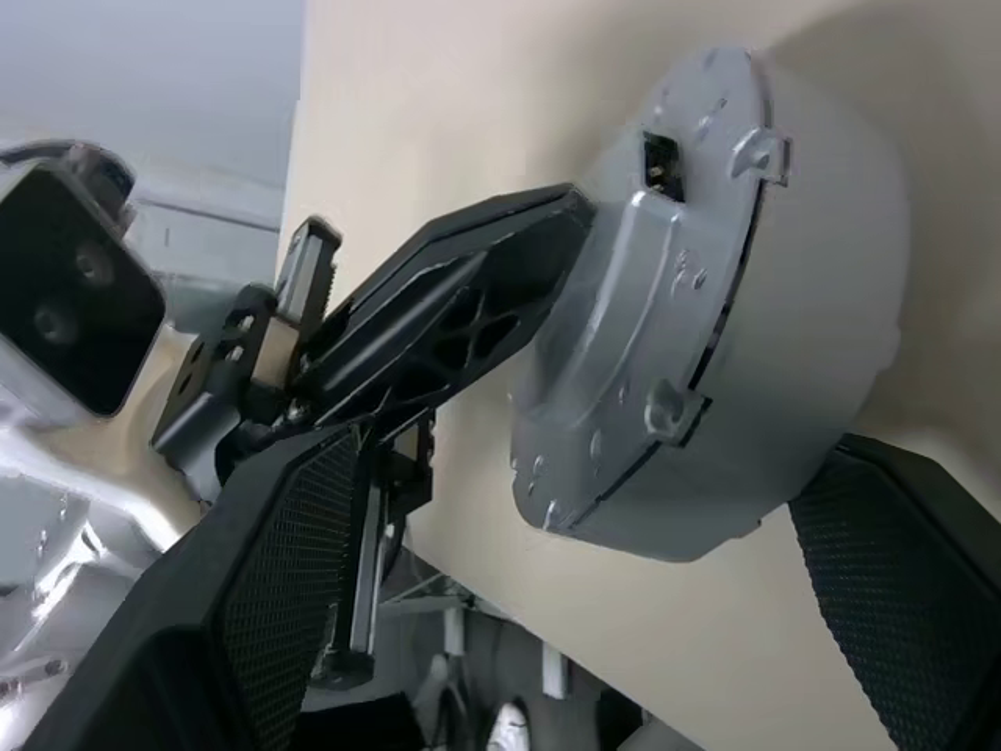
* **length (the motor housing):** 7.2 cm
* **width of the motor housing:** 5.0 cm
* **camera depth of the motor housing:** 7.5 cm
